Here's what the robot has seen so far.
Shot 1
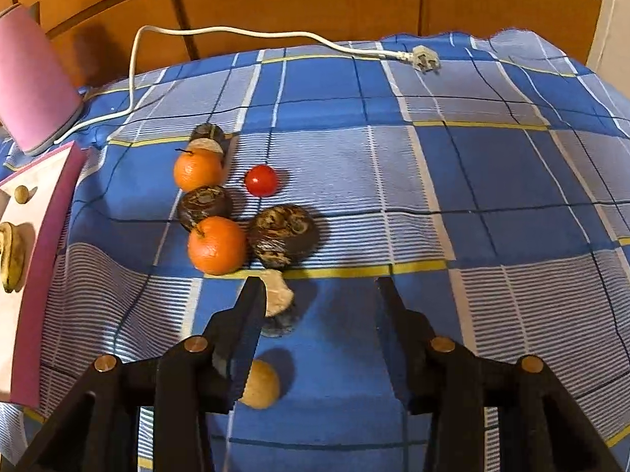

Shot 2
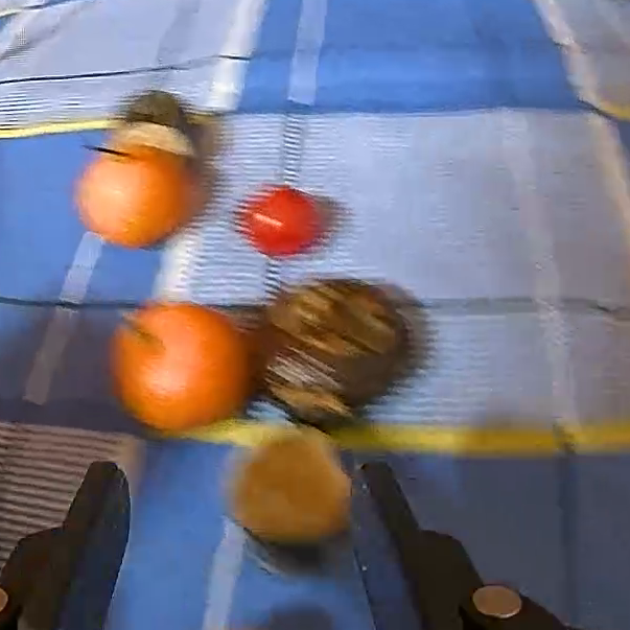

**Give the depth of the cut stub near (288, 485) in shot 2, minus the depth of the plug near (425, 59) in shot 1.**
-201 millimetres.

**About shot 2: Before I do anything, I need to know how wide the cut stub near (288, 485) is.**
~28 millimetres.

